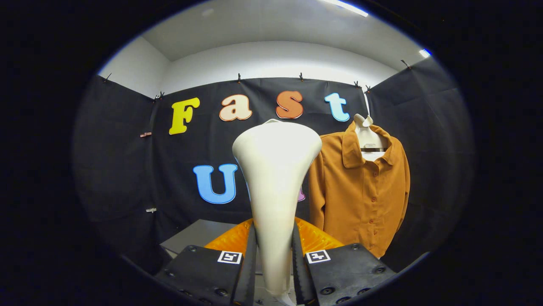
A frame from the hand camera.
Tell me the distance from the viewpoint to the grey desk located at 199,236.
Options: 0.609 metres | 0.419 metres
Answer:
0.419 metres
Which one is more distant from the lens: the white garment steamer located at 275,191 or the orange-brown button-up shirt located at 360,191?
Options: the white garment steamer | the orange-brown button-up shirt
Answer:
the orange-brown button-up shirt
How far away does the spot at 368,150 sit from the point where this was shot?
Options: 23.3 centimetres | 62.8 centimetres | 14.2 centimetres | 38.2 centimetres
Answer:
38.2 centimetres
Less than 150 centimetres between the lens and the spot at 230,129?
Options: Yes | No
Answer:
Yes
